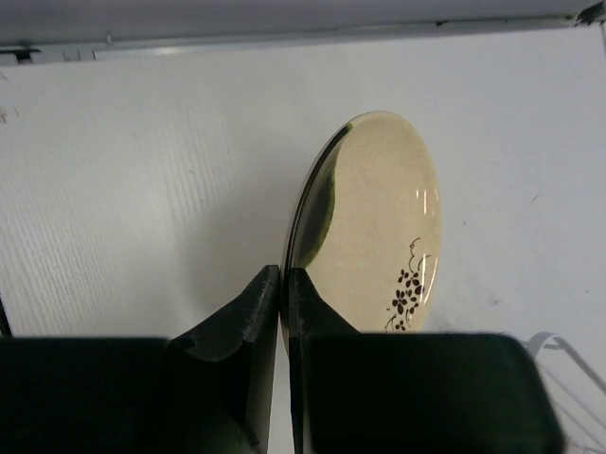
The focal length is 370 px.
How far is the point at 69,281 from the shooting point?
0.243 m

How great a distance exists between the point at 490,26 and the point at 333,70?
22.8cm

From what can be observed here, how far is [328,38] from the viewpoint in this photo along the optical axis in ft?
1.099

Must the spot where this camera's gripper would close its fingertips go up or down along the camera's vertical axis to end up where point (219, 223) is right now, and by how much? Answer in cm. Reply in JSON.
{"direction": "up", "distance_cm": 2.4}

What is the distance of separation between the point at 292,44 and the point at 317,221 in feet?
0.736

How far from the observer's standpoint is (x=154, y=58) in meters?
0.271

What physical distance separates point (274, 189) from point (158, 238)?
0.097 meters

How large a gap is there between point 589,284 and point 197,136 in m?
0.496

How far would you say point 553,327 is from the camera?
430 millimetres

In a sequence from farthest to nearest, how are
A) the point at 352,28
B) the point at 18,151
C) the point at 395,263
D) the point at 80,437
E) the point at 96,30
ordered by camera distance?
the point at 352,28
the point at 96,30
the point at 18,151
the point at 395,263
the point at 80,437

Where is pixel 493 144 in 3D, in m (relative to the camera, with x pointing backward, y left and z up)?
(-0.404, -0.214, 0.098)

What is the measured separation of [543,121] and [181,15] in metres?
0.415

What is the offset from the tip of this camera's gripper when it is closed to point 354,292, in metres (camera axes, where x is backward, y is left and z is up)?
(-0.027, -0.032, -0.011)

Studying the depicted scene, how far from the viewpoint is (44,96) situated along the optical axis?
0.242 metres

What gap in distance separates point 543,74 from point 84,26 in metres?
0.484

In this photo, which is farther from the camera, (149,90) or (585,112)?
(585,112)

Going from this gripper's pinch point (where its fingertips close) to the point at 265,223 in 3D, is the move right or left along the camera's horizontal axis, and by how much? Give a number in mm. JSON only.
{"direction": "left", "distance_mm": 22}

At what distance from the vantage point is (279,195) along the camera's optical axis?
30.4 centimetres

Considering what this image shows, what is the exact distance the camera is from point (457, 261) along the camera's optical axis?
37.6 centimetres

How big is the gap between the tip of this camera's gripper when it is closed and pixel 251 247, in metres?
0.146

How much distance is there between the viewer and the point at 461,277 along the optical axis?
0.377 metres

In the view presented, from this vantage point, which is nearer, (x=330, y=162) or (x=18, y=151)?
(x=330, y=162)

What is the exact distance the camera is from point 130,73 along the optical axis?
0.263 meters

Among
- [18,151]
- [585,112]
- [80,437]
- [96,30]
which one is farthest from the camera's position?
[585,112]

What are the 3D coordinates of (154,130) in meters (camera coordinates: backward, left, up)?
(-0.268, 0.105, 0.075)

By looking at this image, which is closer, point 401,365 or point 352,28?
point 401,365

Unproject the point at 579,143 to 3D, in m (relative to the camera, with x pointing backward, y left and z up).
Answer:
(-0.464, -0.356, 0.114)
